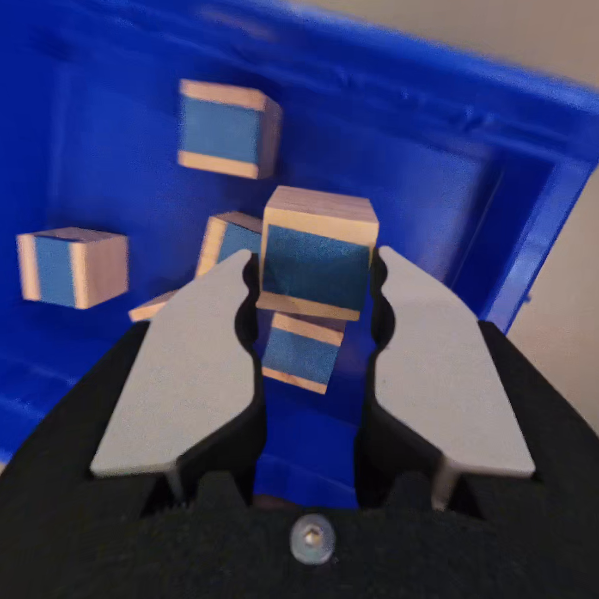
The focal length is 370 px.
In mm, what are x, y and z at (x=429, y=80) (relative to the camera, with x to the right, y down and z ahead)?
(42, -71, 113)

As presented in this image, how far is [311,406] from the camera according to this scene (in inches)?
10.22

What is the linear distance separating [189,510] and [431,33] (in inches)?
8.81

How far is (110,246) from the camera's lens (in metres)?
0.23

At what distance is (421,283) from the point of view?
105mm

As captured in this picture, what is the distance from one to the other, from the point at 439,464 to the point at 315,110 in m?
0.19

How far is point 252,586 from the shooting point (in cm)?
4.7

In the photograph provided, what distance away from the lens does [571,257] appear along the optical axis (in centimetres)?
20.0

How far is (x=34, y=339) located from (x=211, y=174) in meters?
0.15

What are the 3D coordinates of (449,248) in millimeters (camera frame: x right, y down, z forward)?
(88, -31, 210)

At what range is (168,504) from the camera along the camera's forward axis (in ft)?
0.22

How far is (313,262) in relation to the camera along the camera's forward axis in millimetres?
128

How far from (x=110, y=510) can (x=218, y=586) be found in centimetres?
2.2

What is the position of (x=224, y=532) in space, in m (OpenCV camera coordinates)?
(-0.010, 0.031, 0.052)

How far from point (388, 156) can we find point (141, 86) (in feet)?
0.49

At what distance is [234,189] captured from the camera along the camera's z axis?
8.81 inches

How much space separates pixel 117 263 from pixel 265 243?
0.511 feet

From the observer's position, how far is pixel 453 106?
127 millimetres
